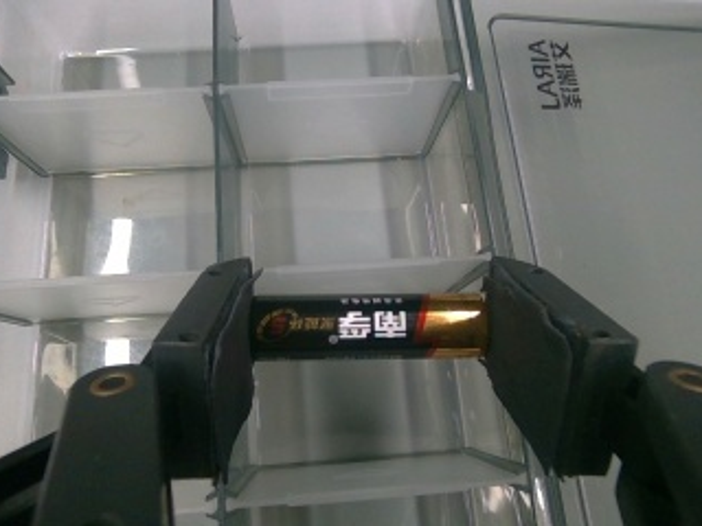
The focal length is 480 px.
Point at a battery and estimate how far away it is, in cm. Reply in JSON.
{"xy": [378, 325], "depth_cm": 8.4}
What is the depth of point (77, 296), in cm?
11.6
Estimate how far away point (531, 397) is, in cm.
7.6
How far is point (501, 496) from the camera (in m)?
0.134
